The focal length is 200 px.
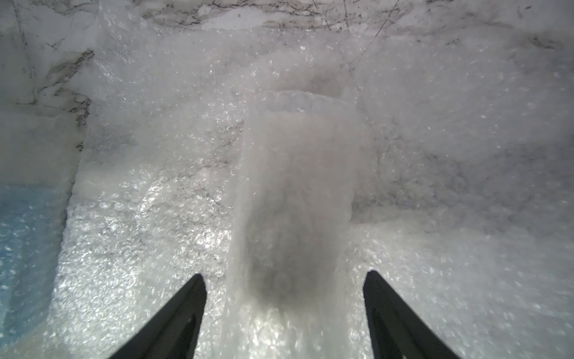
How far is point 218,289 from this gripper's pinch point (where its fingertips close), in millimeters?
113

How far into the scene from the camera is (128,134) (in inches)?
8.28

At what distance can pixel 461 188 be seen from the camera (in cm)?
15.3

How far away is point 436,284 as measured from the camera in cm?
15.2

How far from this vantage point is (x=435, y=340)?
6.0 cm

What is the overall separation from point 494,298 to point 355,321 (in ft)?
0.33

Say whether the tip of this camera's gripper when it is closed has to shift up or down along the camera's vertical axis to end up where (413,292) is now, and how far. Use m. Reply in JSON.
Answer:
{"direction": "down", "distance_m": 0.034}

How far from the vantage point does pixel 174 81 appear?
0.20 meters

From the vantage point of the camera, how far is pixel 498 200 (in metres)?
0.15

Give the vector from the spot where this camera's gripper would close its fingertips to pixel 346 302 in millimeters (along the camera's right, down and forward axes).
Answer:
(54, 46, 66)

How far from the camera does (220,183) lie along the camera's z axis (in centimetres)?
18.8

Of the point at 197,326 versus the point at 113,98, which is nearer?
the point at 197,326

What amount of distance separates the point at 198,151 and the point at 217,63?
3.27 inches

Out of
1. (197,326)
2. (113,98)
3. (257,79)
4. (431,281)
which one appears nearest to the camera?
(197,326)

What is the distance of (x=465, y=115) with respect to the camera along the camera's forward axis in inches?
6.14

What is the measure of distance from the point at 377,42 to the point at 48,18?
0.38m

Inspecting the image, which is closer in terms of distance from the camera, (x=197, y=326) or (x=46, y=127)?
(x=197, y=326)

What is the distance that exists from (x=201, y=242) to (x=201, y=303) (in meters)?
0.10

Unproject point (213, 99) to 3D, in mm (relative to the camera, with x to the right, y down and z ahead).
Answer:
(-64, -68, 195)

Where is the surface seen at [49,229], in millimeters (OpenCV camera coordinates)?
(-246, 55, 215)

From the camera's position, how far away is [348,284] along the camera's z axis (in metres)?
0.16

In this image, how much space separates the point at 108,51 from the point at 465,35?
13.58 inches

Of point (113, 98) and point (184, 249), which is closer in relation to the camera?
point (184, 249)

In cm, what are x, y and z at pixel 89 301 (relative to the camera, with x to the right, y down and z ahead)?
(-19.1, 12.0, 20.3)

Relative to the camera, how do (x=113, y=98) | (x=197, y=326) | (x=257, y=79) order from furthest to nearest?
(x=113, y=98) → (x=257, y=79) → (x=197, y=326)

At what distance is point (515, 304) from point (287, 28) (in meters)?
0.27

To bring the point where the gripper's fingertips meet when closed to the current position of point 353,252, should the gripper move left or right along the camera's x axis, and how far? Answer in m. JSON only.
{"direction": "right", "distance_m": 0.060}
